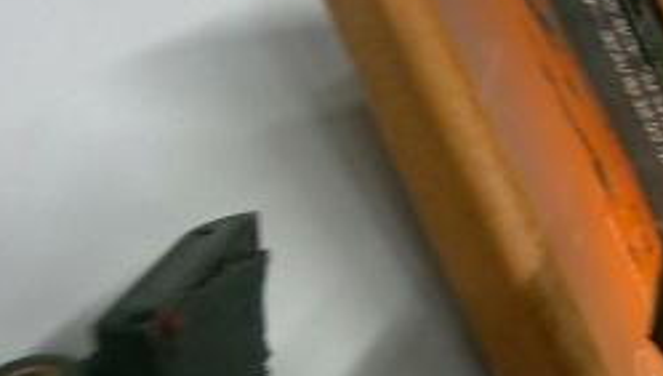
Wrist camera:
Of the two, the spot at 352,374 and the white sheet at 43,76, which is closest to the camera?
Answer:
Closer: the spot at 352,374
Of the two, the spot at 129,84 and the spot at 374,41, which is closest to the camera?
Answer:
Closer: the spot at 374,41
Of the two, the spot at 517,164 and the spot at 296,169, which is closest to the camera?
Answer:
Closer: the spot at 517,164
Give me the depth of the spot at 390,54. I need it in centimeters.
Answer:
It's about 10.1 cm away.
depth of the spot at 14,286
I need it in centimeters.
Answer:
The depth is 12.0 cm.
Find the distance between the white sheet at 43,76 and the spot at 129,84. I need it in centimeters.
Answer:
1.9 cm or so.
